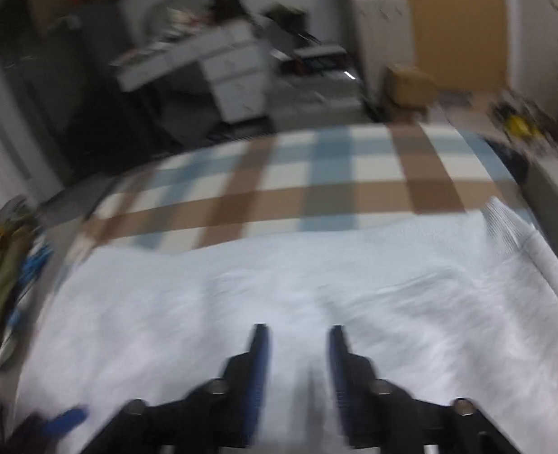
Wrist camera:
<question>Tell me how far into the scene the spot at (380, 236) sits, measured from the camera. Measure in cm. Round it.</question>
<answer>23cm</answer>
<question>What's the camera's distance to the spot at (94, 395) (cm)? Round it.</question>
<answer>16cm</answer>
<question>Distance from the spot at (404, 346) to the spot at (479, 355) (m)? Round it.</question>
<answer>0.06m</answer>
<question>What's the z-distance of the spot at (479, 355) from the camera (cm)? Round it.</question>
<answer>14cm</answer>
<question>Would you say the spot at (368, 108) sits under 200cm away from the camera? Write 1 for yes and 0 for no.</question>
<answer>1</answer>
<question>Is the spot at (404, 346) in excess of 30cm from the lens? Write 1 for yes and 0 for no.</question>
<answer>0</answer>
